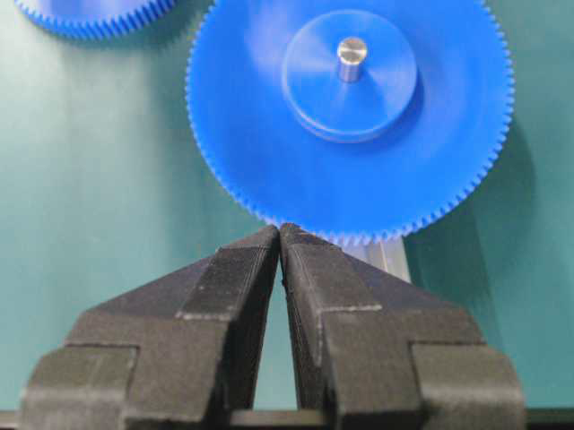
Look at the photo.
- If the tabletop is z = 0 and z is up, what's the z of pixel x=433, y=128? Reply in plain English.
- Its height is 4.9cm.
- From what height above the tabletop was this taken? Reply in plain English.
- It's 30.0cm up.
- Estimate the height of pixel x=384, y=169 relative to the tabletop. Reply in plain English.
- It's 4.9cm up.
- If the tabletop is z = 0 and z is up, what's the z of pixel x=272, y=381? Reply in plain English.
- Its height is 0.0cm.
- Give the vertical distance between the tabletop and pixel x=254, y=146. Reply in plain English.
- It's 5.0cm up.
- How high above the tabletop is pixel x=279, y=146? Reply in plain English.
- Its height is 5.0cm.
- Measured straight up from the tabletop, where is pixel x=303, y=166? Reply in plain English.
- It's 4.9cm up.
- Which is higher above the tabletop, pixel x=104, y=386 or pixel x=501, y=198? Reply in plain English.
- Pixel x=104, y=386 is higher.
